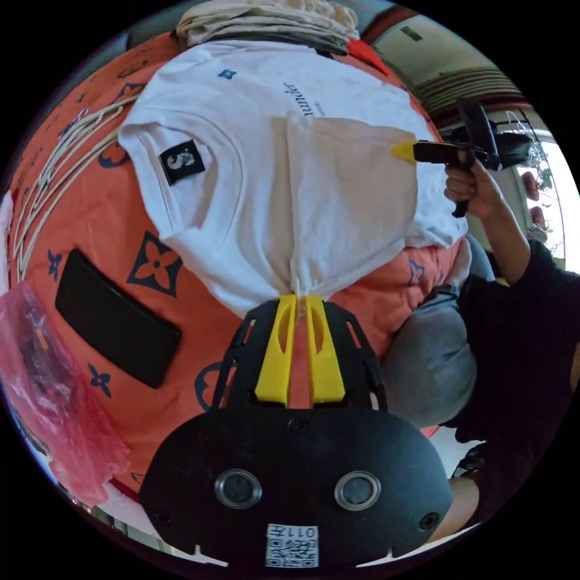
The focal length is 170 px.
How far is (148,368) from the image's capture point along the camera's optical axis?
0.498 feet

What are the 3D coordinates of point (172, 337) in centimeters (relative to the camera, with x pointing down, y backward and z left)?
(4.9, -16.2, 13.9)

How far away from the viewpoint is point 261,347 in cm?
8.1

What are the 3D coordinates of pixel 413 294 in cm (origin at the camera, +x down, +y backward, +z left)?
(0.0, -26.2, -21.7)

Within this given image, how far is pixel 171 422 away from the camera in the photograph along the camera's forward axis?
15.8cm

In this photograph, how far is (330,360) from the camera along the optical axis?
75mm

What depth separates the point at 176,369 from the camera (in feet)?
0.551

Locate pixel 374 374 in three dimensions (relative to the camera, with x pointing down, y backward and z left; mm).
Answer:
(37, -67, -37)

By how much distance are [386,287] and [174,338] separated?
0.305 meters

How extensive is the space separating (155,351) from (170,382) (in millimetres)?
45

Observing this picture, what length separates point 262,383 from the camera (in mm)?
66

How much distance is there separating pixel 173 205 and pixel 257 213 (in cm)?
9.7

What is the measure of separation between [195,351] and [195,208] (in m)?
0.164

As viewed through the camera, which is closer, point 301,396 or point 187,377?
point 187,377

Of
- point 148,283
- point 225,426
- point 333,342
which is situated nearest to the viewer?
point 225,426

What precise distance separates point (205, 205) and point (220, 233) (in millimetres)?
37

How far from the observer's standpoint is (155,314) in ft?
0.511

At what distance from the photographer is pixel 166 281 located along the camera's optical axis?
0.156m

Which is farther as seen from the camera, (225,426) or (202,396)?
(202,396)

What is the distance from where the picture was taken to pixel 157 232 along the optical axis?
144 mm

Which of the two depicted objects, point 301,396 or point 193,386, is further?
point 301,396

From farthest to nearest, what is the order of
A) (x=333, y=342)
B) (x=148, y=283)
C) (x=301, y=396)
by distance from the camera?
(x=301, y=396), (x=148, y=283), (x=333, y=342)

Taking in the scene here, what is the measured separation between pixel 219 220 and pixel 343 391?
18.7 cm
